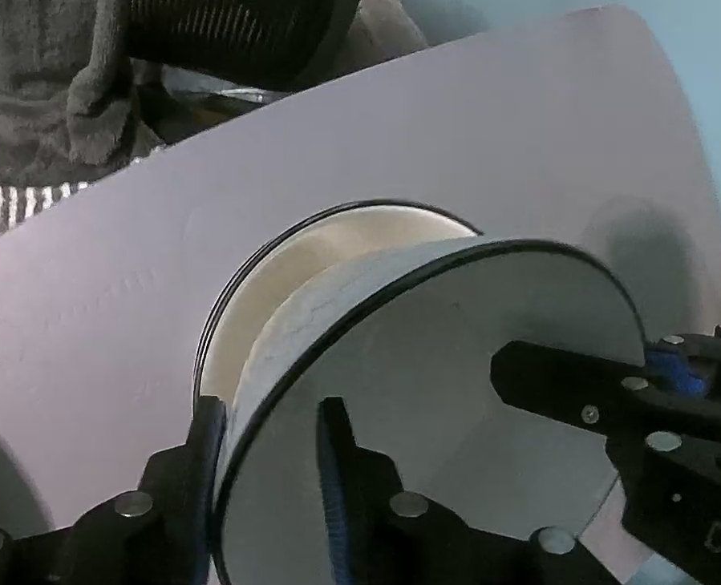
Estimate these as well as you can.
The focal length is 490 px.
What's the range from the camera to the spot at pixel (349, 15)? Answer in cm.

Roughly 20.2 cm.

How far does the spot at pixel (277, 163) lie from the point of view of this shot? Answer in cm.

Roughly 19.6 cm.

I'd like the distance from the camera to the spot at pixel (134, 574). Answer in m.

Roughly 0.061 m.

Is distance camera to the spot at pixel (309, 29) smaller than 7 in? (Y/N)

N.

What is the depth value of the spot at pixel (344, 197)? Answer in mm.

Roughly 205 mm.

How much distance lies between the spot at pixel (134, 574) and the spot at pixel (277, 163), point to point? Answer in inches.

Roughly 6.6 in.

